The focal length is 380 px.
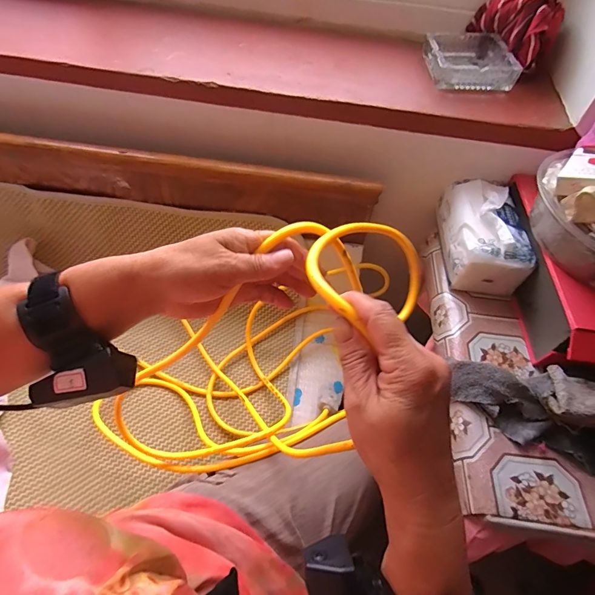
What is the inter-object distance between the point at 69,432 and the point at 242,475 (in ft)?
0.928

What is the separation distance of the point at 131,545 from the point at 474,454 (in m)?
0.343

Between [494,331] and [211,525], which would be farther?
[494,331]

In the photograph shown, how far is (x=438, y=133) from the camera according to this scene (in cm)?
54.6

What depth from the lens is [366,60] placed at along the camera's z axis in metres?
0.591

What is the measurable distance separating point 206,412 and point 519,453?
0.415 m

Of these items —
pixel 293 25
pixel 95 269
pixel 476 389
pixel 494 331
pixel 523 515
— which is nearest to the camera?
pixel 95 269

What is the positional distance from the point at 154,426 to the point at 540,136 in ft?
2.240

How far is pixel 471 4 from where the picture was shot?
59.4cm

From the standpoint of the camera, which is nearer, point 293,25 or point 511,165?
point 511,165

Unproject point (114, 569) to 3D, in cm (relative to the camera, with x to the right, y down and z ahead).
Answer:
(-11.0, 16.3, 22.8)

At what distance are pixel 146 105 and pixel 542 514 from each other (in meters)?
0.721

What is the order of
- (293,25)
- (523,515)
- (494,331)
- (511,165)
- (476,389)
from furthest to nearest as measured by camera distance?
1. (293,25)
2. (511,165)
3. (494,331)
4. (476,389)
5. (523,515)

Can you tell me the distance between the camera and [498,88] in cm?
55.7

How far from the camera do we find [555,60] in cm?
56.7

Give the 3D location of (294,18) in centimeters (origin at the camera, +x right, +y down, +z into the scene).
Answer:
(-0.6, -46.6, 63.4)

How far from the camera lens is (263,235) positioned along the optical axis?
0.303 metres

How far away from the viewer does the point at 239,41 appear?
23.40 inches

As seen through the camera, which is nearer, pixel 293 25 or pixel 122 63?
pixel 122 63

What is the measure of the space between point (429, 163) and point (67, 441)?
667 millimetres

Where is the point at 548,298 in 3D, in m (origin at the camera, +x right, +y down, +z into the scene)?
(0.314, 0.001, 0.475)

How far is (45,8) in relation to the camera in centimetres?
62.6

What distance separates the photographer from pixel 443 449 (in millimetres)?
216
